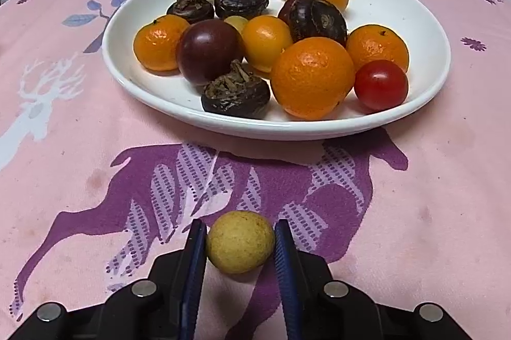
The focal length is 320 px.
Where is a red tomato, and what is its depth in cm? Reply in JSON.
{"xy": [380, 85], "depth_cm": 15.3}
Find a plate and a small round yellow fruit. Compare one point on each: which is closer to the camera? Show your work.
Plate: pixel (420, 25), depth ≈ 21.1 cm
Small round yellow fruit: pixel (240, 242), depth ≈ 11.2 cm
Depths: 11.2 < 21.1
Closer: small round yellow fruit
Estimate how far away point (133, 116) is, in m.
0.195
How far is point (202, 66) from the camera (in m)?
0.175
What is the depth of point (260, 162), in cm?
16.7
